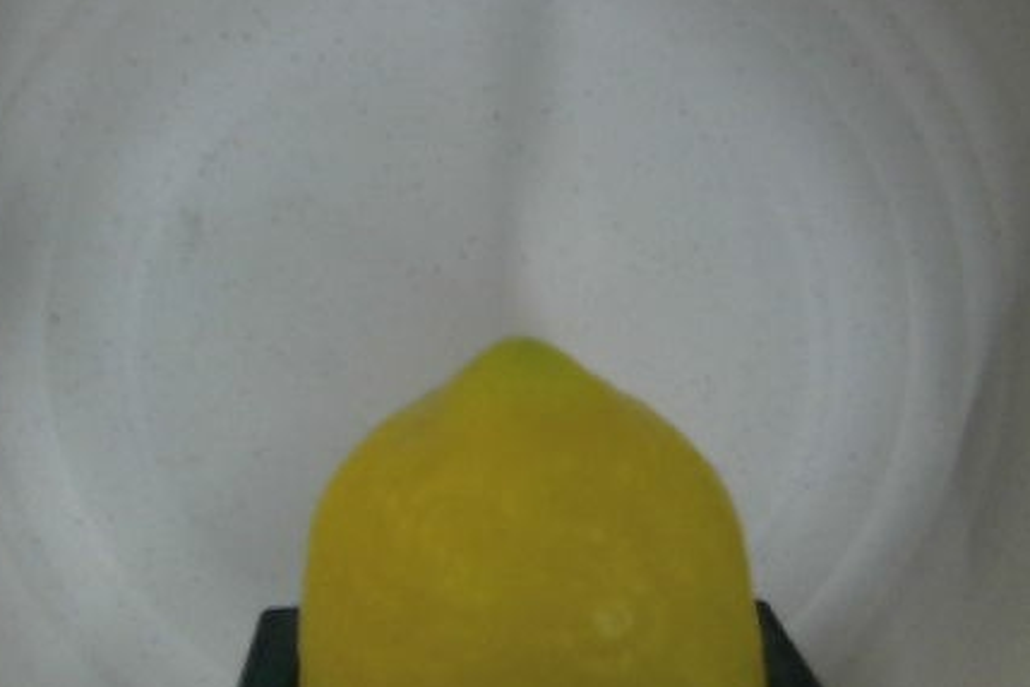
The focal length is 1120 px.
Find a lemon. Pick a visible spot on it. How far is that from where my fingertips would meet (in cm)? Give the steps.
Where the fingertips would meet: at (512, 661), depth ~ 16.0 cm
Lemon: at (529, 637), depth ~ 12.9 cm
Forward = object depth - fingertip depth = 12.9 - 16.0 = -3.1 cm
Right of the fingertips ~ 0.0 cm
Down from the fingertips ~ -1.4 cm
Straight-line distance = sqrt(forward**2 + right**2 + down**2) = sqrt((-3.1)**2 + 0.0**2 + (-1.4)**2) = 3.4 cm
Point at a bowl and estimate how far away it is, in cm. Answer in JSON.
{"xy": [411, 30], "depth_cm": 17.2}
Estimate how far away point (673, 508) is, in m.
0.141
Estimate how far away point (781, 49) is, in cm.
16.9
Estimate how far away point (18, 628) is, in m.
0.187
